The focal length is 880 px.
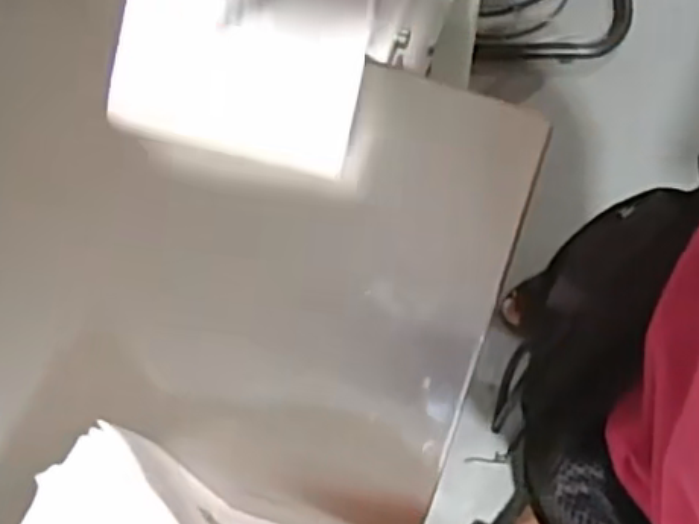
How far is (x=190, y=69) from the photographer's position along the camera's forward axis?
43.7cm

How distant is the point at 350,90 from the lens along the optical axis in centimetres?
44.7

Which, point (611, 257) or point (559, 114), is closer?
point (611, 257)

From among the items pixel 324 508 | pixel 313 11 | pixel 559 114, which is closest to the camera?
pixel 313 11

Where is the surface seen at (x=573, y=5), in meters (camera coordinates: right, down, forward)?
(0.336, -0.385, 1.277)

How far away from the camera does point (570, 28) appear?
1.321 m

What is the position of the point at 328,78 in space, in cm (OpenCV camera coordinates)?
(-1.0, -9.4, 44.3)

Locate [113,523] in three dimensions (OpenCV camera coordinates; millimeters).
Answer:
(-85, 94, 328)

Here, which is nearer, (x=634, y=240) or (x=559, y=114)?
(x=634, y=240)

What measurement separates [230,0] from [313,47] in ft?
0.152

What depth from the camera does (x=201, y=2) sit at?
424 millimetres

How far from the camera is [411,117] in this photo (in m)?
0.476

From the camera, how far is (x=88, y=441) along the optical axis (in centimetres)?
33.7

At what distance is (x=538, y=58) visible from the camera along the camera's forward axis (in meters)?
1.356

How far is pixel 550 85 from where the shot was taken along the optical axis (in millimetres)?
1369

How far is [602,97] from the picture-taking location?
135.9 cm

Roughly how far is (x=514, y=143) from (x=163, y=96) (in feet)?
0.609

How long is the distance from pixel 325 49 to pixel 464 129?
89 millimetres

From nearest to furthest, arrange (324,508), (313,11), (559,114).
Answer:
(313,11) < (324,508) < (559,114)

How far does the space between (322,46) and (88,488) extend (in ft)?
0.762

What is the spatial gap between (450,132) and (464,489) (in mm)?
918
